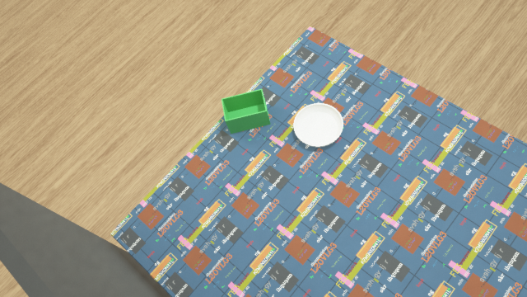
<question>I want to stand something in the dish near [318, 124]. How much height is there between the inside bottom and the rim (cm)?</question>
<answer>1.9</answer>
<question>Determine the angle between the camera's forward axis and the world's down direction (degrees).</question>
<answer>28</answer>
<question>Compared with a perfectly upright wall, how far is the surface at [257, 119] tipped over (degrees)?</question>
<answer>0</answer>
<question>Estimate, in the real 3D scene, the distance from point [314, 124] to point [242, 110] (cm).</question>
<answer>18.4</answer>
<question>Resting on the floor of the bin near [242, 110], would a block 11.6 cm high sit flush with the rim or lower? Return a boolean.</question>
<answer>false</answer>
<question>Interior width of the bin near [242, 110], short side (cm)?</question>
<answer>5.8</answer>
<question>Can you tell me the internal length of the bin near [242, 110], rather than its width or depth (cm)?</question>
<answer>9.4</answer>
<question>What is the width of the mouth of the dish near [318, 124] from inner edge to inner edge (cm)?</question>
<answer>10.8</answer>
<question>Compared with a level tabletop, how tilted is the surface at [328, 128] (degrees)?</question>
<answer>0</answer>
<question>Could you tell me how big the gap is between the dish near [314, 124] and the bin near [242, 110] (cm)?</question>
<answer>5.9</answer>
